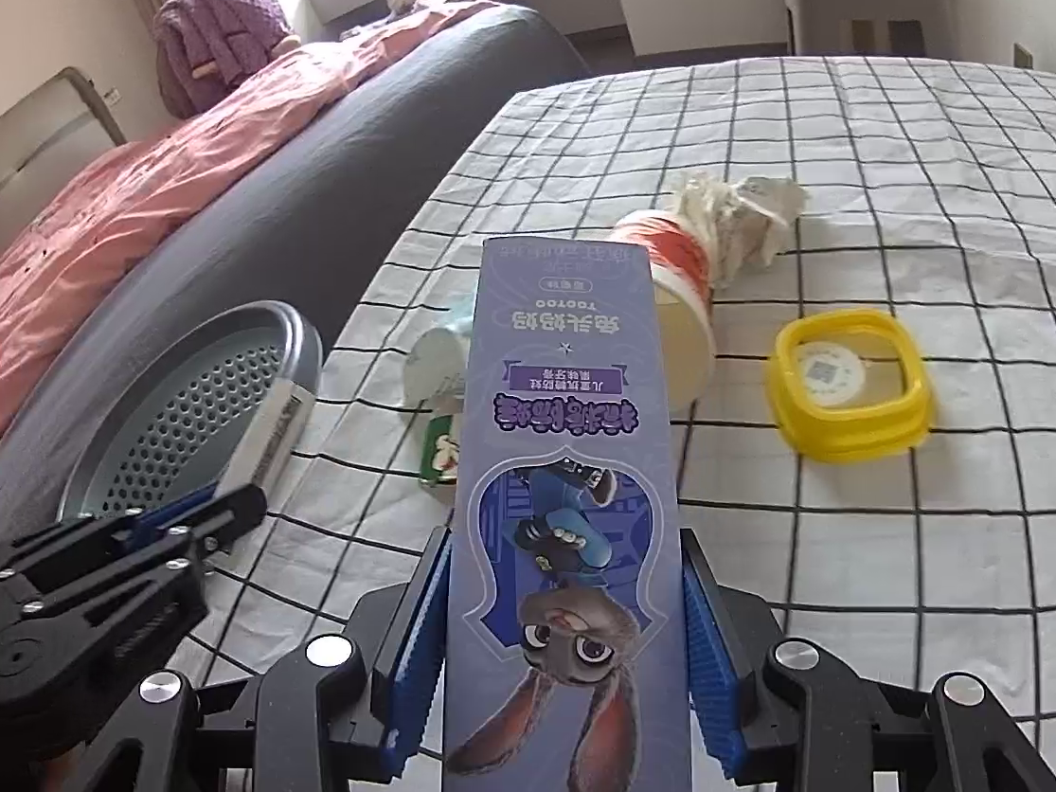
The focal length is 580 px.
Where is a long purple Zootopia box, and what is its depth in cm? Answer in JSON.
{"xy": [568, 407], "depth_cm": 11.9}
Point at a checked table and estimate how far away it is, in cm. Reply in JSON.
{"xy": [1037, 568], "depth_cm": 14.8}
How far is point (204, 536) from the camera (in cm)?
17.1
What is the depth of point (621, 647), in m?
0.09
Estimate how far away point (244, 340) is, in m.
0.43
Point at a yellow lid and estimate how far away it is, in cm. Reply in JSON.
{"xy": [848, 388], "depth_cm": 21.4}
